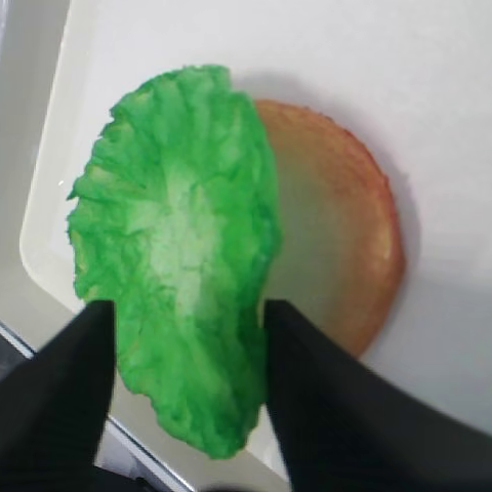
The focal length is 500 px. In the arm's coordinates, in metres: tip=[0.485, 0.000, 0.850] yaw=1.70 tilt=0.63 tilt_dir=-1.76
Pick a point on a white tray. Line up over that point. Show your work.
White tray: at (415, 76)
Going straight down, the gripper lands at: (187, 332)
Gap right in the image: about 0.034 m
Gap up in the image: about 0.064 m
Image right, in the arm's axes = (cos(yaw), sin(yaw)) = (cos(1.70), sin(1.70)) = (-0.129, 0.992)
Image up, in the arm's axes = (-sin(yaw), cos(yaw)) = (-0.992, -0.129)
Move = gap right * image right + gap up * image up = 0.034 * (-0.129, 0.992) + 0.064 * (-0.992, -0.129) = (-0.068, 0.025) m
New position = tip + move = (0.485, 0.000) + (-0.068, 0.025) = (0.417, 0.025) m
Length of the move = sqrt((-0.068)^2 + 0.025^2) = 0.072 m
Lined up before the move (within 0.02 m)? 0.072 >= 0.02, so no
